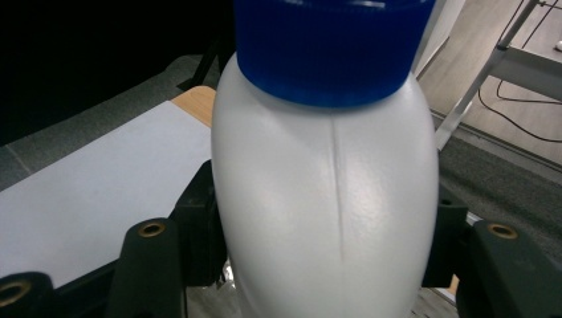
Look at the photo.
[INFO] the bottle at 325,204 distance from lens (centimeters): 6.3
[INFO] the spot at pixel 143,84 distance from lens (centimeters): 155.6
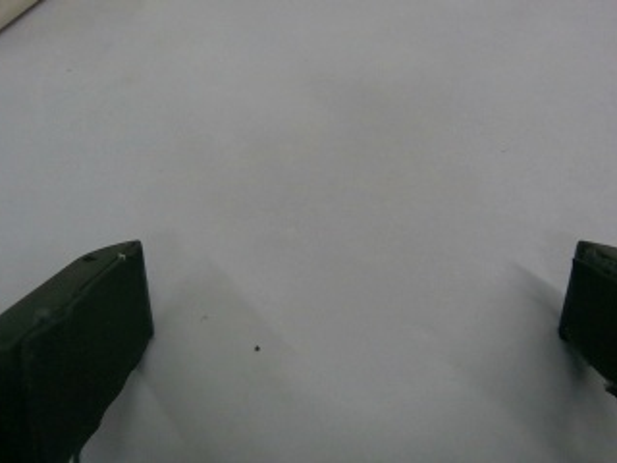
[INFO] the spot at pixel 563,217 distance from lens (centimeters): 10.6
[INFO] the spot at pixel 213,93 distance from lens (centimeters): 12.8
